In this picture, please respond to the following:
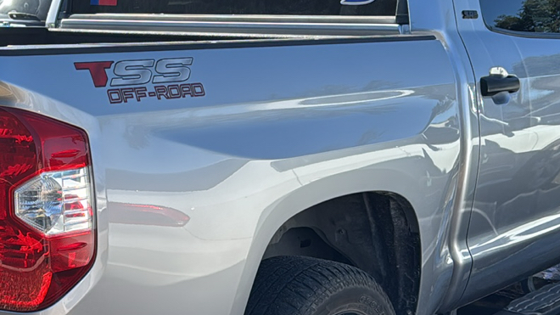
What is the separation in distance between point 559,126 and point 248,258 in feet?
6.49

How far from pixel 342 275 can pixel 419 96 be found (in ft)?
2.13

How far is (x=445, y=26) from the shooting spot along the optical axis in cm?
370

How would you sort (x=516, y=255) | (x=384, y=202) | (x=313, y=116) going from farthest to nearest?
(x=516, y=255)
(x=384, y=202)
(x=313, y=116)

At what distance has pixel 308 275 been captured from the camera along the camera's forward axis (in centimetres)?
297

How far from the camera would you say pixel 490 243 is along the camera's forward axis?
3904 millimetres

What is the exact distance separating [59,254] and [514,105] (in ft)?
7.01

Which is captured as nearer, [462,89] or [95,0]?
[462,89]

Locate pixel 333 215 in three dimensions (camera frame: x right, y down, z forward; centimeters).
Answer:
(16, 18, 336)

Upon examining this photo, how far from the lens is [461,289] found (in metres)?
3.82

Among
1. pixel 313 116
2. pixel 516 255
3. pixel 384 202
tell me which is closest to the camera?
pixel 313 116

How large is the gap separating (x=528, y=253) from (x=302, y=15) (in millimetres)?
1271

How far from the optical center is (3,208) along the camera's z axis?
7.16 ft

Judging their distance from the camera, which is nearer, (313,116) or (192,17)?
(313,116)

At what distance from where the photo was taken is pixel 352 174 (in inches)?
120

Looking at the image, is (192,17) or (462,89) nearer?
(462,89)

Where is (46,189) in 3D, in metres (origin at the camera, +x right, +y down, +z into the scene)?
(-0.49, 0.07, 2.19)

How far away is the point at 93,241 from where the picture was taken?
2.25 metres

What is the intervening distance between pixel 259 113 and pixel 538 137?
169 centimetres

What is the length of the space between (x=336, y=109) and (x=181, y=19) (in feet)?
4.91

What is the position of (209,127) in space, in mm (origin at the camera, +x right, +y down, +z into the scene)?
(-170, -71, 2551)

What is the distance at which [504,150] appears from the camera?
3.83 meters

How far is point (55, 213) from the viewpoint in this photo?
2.20m
